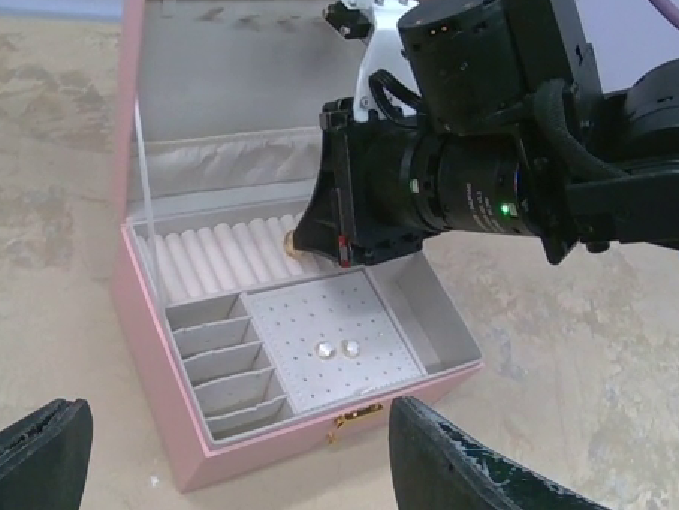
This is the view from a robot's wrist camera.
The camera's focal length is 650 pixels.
**depth from camera for the pink box at x=281, y=343
Use millimetres.**
437 millimetres.

**lateral offset of the pink box at x=281, y=343 from the gripper fingers, in millimetres?**
Right: 15 millimetres.

